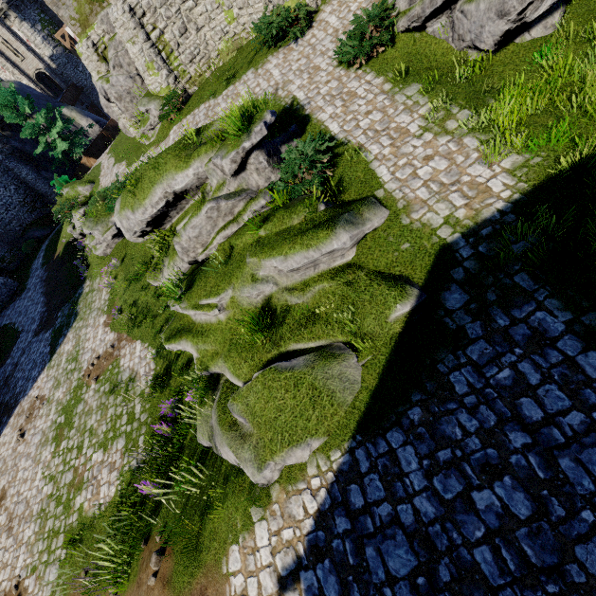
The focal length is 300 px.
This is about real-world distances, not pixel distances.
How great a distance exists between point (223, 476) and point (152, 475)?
175 inches

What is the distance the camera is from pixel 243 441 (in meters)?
5.63

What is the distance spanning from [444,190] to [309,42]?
1000 cm

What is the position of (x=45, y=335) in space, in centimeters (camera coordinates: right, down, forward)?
(-1543, 232, 1865)

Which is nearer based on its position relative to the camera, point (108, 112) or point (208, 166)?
point (208, 166)

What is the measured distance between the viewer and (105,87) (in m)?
17.4

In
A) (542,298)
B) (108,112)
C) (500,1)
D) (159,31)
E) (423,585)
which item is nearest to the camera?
(423,585)

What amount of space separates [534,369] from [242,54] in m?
18.3

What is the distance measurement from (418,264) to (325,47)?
10114mm

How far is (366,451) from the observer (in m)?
4.84

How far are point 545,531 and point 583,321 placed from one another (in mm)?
2738

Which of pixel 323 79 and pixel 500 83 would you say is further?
pixel 323 79

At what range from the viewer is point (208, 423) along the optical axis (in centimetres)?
703

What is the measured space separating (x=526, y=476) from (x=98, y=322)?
1798 cm

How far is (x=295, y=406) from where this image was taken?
214 inches

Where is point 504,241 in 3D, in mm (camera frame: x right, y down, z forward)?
(3388, -931, 4955)

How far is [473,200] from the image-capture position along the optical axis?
5.93 m

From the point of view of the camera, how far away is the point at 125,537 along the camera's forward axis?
7.72 meters

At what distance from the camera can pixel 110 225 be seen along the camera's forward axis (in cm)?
1676

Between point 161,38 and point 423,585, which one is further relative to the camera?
point 161,38

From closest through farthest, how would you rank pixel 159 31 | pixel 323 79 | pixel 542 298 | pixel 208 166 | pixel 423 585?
pixel 423 585 → pixel 542 298 → pixel 208 166 → pixel 323 79 → pixel 159 31

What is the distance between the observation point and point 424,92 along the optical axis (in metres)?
7.80

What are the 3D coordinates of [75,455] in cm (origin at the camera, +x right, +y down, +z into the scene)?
(-855, 605, 1167)
